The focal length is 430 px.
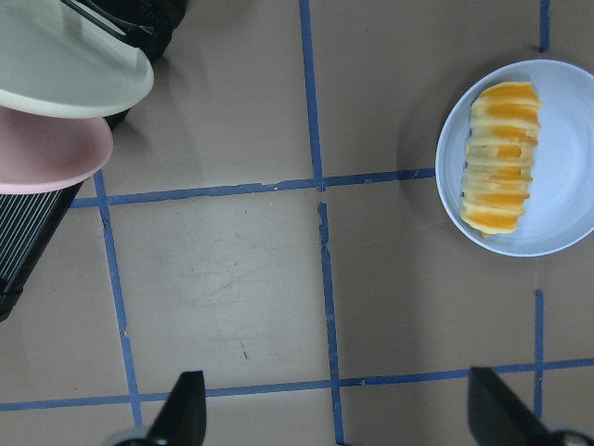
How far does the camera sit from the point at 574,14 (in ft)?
1.45

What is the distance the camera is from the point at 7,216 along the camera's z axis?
46.0 centimetres

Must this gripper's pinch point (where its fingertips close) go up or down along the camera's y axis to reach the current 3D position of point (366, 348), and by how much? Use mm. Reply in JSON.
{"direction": "down", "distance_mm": 89}

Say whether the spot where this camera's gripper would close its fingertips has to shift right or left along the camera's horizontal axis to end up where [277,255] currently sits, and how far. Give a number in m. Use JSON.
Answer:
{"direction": "left", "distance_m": 0.038}

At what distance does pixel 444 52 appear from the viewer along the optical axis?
449 millimetres

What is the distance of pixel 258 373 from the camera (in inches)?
20.21

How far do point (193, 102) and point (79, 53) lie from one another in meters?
0.11

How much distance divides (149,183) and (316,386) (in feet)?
1.00

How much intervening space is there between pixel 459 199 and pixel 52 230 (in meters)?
0.45

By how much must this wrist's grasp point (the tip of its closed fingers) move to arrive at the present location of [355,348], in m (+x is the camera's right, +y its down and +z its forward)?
(0.053, 0.089, 0.347)

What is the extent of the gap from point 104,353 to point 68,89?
0.31 metres

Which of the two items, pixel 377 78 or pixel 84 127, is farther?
pixel 377 78

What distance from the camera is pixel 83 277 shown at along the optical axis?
0.49m

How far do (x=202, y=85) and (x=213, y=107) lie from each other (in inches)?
0.95

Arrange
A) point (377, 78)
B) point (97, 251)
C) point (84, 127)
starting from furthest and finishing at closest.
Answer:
point (97, 251)
point (377, 78)
point (84, 127)

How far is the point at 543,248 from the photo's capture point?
0.47 meters

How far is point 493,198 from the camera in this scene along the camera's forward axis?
1.409ft

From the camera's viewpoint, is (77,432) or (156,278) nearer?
(156,278)

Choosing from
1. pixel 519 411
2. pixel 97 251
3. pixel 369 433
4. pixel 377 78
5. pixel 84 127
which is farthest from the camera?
pixel 369 433

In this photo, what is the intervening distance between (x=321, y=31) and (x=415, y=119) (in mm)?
135

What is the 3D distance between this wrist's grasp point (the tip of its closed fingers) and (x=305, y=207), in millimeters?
327

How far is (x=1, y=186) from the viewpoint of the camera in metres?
0.33

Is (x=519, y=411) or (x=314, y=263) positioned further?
(x=314, y=263)

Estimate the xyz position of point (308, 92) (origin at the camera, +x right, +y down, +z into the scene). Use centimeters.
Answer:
(1.0, -14.0, 45.6)

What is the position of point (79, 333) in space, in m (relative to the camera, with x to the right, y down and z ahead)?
(-0.259, 0.127, 0.505)

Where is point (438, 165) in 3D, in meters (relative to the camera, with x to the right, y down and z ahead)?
(0.143, -0.061, 0.443)

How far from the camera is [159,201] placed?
477mm
